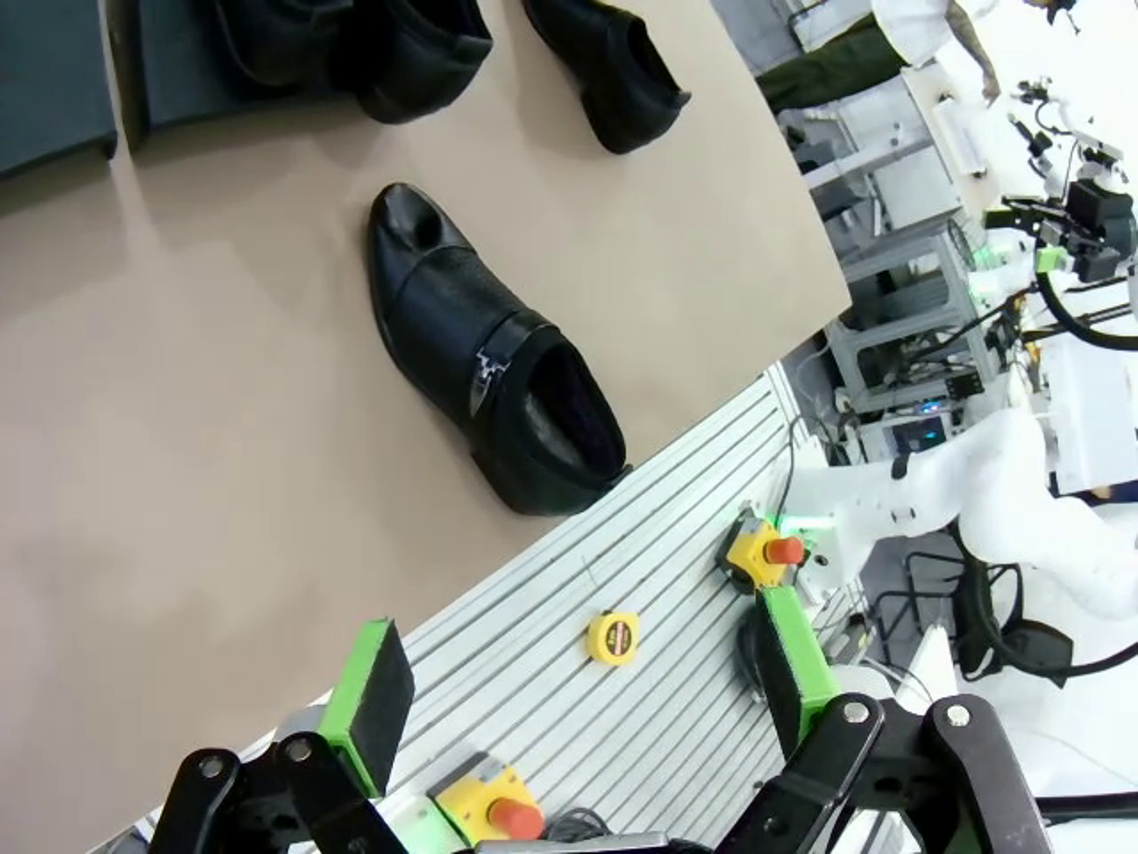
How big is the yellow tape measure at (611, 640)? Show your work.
True size ≈ 6.0 cm
Endpoints: (611, 612), (611, 666)
Size in pixels = 666 − 612 = 54 px
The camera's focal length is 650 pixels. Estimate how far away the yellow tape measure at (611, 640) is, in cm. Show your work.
Depth = focal length × true size / size in pixels = 650 × 6.0 / 54 = 72.2 cm
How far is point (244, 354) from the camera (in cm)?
38.2
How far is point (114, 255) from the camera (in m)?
0.328
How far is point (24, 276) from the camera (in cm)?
28.6
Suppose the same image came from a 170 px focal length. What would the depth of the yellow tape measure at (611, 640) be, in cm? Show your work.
Depth = focal length × true size / size in pixels = 170 × 6.0 / 54 = 18.9 cm
